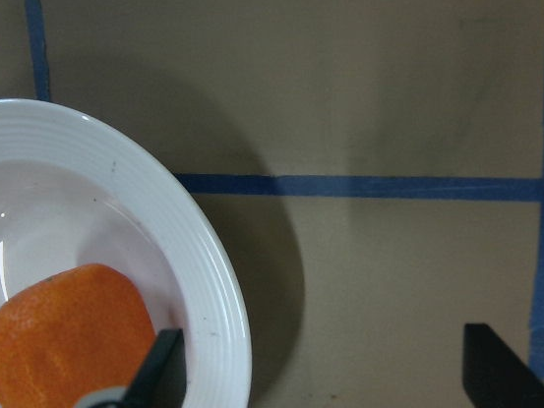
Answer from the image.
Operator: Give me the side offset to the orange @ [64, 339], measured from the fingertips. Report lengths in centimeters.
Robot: 10.5 cm left.
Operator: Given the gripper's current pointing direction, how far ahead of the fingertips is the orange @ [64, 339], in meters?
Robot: 0.028 m.
